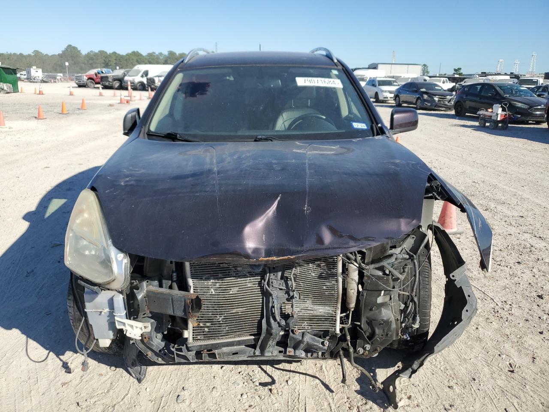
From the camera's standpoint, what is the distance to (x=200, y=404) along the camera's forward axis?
2.41 metres

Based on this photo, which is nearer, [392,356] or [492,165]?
[392,356]

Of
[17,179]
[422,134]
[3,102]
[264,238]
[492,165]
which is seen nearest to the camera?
[264,238]

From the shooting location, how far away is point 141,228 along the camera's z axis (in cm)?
209

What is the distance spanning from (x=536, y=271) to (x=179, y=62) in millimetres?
3630

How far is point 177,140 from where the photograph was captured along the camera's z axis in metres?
3.05

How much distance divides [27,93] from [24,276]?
2968cm

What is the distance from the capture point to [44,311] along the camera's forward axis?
3.28 metres

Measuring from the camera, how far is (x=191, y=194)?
7.26 ft

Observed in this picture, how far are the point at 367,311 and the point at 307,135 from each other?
1325mm

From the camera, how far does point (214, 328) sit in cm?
223

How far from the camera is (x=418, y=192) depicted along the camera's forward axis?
7.48ft

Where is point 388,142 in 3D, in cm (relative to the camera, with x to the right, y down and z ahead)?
(77, -42, 300)

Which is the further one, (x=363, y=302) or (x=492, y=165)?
(x=492, y=165)

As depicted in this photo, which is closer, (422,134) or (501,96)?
(422,134)

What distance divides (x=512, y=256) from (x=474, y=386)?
6.99ft

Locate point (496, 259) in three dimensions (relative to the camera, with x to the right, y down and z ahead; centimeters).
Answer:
(209, 50, 423)

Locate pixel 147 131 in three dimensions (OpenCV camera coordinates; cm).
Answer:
(-91, -54, 321)

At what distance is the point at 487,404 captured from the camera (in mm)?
2418

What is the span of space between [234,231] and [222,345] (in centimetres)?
62

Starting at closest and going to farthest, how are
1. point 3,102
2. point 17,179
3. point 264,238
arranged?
1. point 264,238
2. point 17,179
3. point 3,102

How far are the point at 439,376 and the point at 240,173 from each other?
5.52ft

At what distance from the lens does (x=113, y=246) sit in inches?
82.5
